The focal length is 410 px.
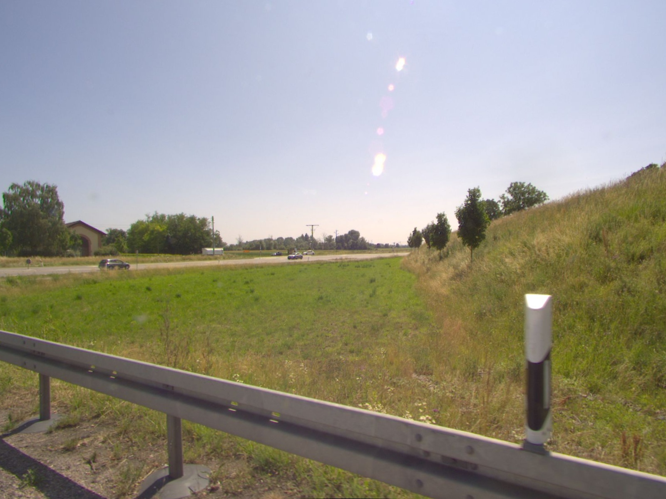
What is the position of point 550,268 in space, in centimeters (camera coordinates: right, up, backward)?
(849, -71, -1569)

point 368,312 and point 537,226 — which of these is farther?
point 537,226

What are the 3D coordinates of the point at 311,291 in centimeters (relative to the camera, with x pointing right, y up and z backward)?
(-170, -330, -3315)

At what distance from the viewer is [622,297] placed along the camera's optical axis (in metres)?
11.3

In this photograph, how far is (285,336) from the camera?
56.4 ft

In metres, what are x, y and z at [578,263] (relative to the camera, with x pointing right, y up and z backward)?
(8.64, -0.48, -14.09)

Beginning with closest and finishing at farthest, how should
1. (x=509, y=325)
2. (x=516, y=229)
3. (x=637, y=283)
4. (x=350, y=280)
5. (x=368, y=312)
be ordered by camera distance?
(x=637, y=283) < (x=509, y=325) < (x=368, y=312) < (x=516, y=229) < (x=350, y=280)

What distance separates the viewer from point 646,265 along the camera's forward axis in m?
12.2

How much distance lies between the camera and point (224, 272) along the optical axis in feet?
186

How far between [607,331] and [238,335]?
42.6 feet

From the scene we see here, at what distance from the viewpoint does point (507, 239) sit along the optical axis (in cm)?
2777

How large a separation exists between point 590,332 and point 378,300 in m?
17.4

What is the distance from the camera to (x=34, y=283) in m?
36.8

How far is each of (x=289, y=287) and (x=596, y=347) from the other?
27647 millimetres

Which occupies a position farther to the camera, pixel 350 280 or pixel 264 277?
pixel 264 277

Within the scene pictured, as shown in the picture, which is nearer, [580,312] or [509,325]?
[580,312]

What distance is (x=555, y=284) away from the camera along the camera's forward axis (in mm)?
14436

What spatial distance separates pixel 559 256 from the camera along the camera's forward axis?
15900 millimetres

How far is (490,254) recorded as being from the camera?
1015 inches

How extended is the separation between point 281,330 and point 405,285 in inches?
836

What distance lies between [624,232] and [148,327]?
65.2 feet

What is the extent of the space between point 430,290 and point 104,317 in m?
18.5

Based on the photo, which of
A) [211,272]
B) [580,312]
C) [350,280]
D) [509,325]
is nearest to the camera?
[580,312]
